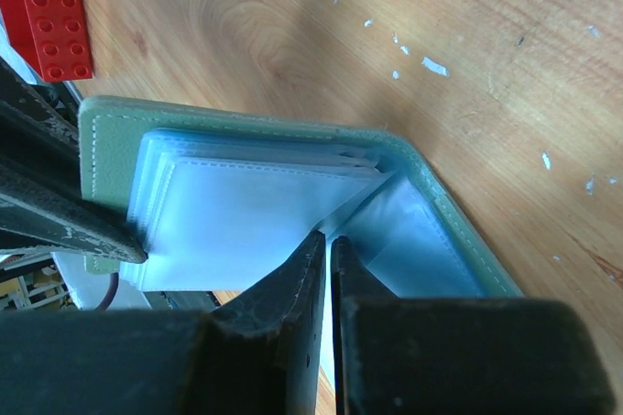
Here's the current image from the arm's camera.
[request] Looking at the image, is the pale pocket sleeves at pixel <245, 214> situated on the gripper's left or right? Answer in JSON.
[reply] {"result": "left"}
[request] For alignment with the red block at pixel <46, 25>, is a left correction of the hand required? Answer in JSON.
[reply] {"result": true}
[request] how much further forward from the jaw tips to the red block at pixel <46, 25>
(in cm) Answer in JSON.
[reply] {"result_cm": 17.7}
